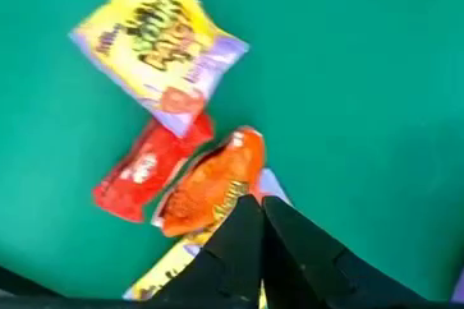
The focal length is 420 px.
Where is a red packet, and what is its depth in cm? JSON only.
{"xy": [142, 174], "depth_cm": 24.2}
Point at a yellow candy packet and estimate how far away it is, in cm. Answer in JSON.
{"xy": [150, 38], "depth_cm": 22.6}
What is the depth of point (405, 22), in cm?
25.1
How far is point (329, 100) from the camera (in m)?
0.26
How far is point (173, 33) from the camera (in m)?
0.23
